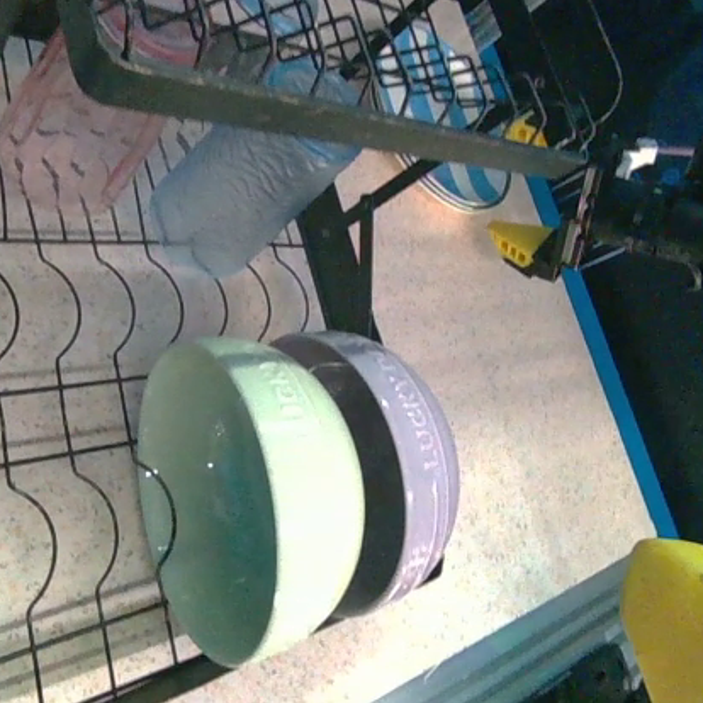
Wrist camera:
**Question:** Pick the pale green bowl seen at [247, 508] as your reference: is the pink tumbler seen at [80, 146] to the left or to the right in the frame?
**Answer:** left

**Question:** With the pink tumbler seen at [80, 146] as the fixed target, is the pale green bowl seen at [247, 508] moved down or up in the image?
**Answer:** up

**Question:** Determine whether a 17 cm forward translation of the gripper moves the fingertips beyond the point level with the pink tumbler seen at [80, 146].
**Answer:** No

